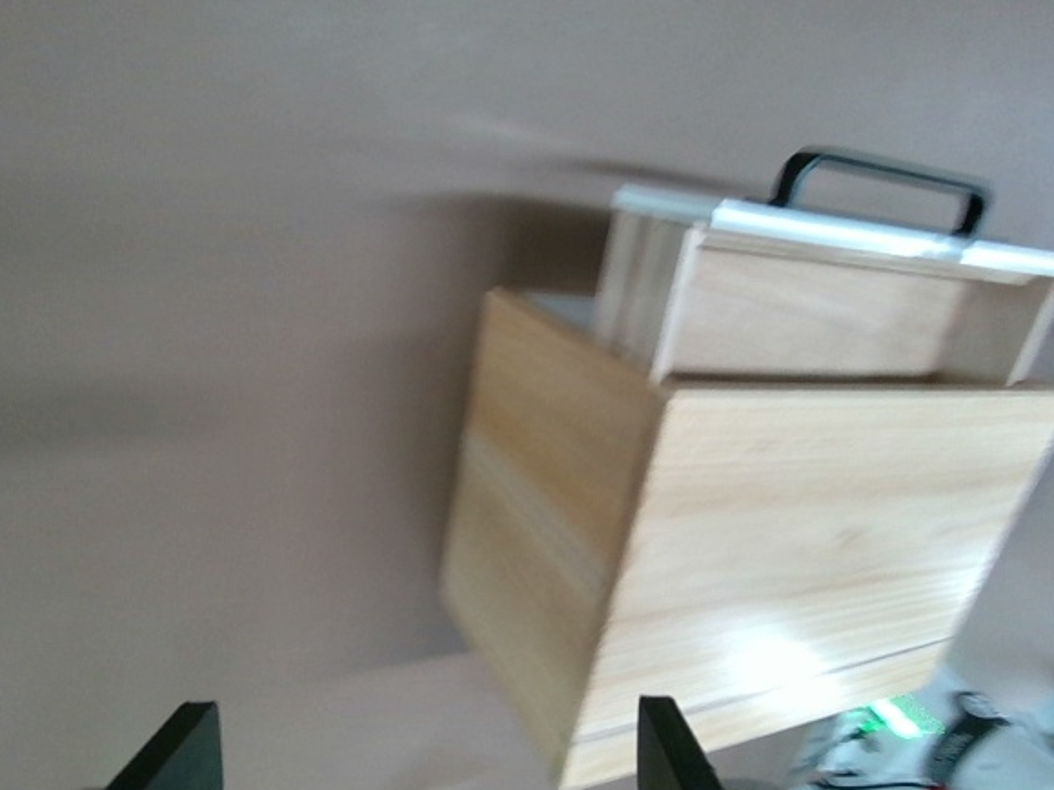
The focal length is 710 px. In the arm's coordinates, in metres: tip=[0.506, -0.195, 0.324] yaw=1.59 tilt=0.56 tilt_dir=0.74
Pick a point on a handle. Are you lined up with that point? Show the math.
Handle: pixel (796, 168)
Going straight down, the gripper lands at: (250, 314)
Gap right in the image ≈ 0.268 m
Gap up in the image ≈ 0.082 m
Image right, in the arm's axes = (cos(yaw), sin(yaw)) = (cos(1.59), sin(1.59)) = (-0.019, 1.000)
Image up, in the arm's axes = (-sin(yaw), cos(yaw)) = (-1.000, -0.019)
Move = gap right · image right + gap up · image up = 0.268 · (-0.019, 1.000) + 0.082 · (-1.000, -0.019) = (-0.087, 0.266) m
Goal = tip + move = (0.506, -0.195) + (-0.087, 0.266) = (0.419, 0.071) m
Distance to move = √((-0.087)² + 0.266²) = 0.280 m
Lined up (within 0.02 m)? 0.280 ≥ 0.02, so no
